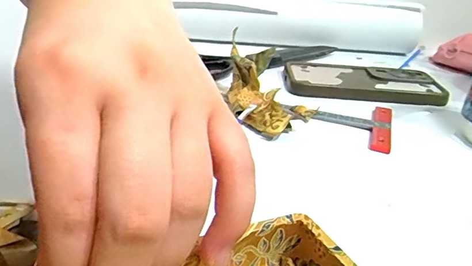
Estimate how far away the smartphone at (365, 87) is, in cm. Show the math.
Edges: (282, 77), (446, 89)
Actual size parallel to the image plane ≈ 17.5 cm
Size in the image = sqrt((446 - 282)^2 + (89 - 77)^2) = 164 px
Focal length ≈ 430 px
Distance from the camera = focal length * actual size / size in the image = 430 * 17.5 / 164 = 45.9 cm
